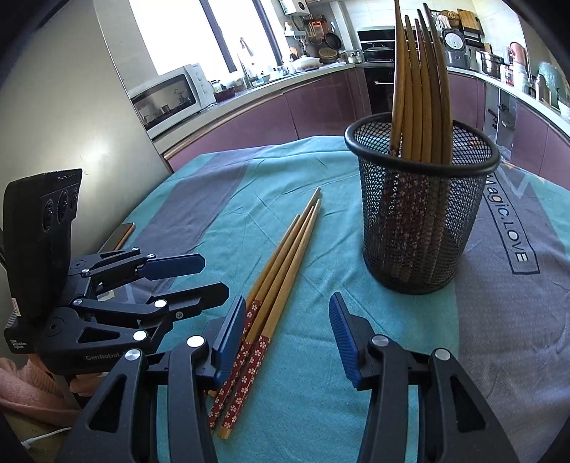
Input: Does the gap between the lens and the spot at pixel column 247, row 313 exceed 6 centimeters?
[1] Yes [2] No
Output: [1] Yes
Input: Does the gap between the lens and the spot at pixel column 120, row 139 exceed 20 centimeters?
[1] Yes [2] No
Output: [1] Yes
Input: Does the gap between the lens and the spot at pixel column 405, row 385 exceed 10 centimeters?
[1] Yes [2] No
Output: [2] No
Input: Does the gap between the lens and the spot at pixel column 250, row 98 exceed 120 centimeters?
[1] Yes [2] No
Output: [2] No
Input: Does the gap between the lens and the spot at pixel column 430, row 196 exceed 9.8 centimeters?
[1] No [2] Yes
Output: [1] No
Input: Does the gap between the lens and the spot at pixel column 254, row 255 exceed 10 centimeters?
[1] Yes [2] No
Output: [1] Yes
